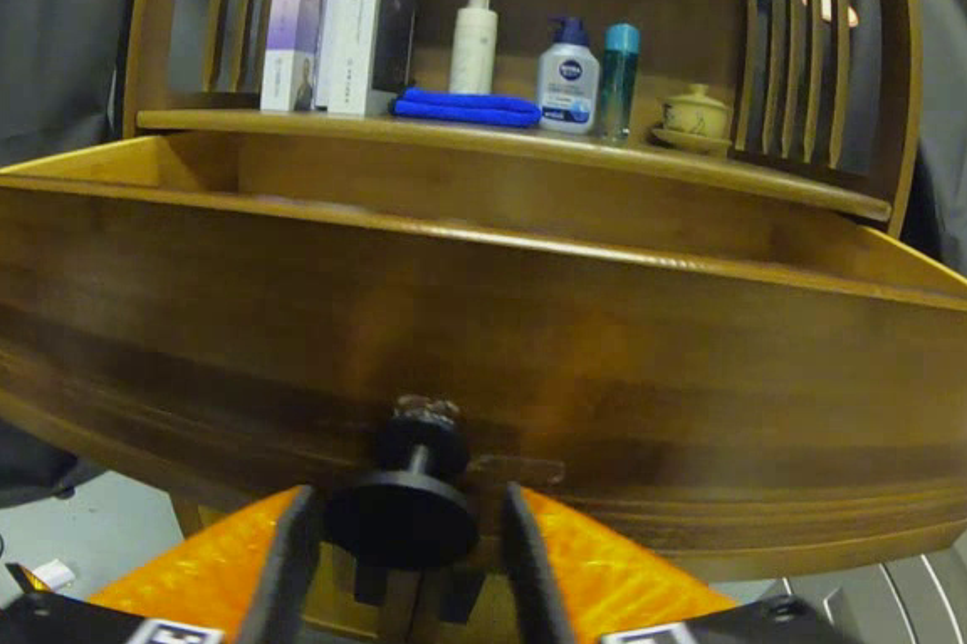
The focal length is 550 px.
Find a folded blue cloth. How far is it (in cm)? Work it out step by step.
Position in the image: (465, 106)
Edge pixels: (394, 102), (541, 115)
Size in pixels = √((541 - 394)² + (115 - 102)²) = 148 px
Physical size ≈ 13.8 cm
Distance = focal length · physical size / size in pixels = 550 · 13.8 / 148 = 51.3 cm
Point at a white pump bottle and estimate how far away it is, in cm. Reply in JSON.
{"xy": [475, 31], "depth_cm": 51.7}
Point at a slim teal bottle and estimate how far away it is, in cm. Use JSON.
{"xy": [620, 77], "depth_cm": 51.0}
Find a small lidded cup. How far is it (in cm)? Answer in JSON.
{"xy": [694, 114], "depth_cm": 50.3}
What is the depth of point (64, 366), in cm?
18.0
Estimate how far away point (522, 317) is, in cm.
13.5
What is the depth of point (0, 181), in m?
0.155
